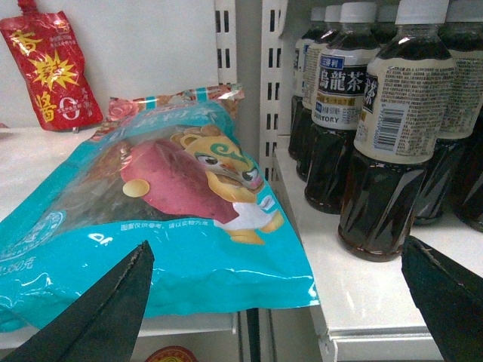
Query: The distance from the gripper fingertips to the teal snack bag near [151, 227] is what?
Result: It's 11.8 cm.
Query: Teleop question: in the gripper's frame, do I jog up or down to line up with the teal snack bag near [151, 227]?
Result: Go down.
